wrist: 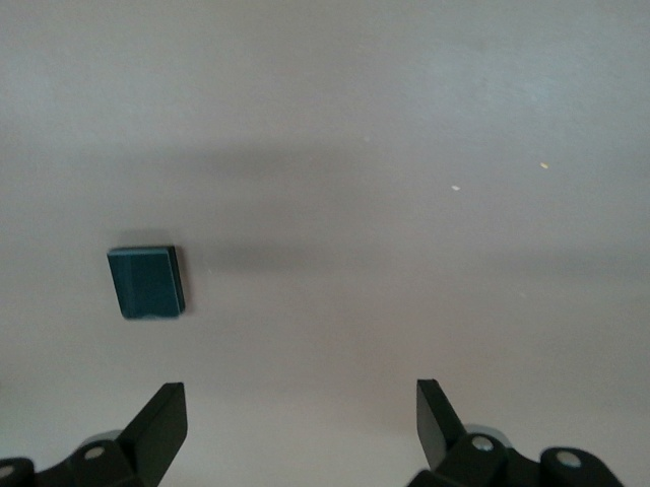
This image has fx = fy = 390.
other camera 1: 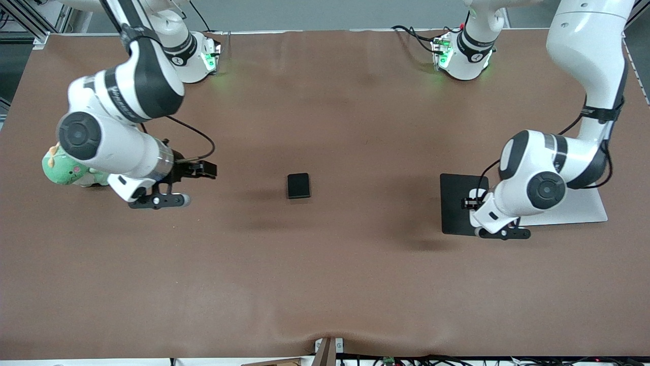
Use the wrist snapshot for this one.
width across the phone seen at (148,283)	3.0 inches.
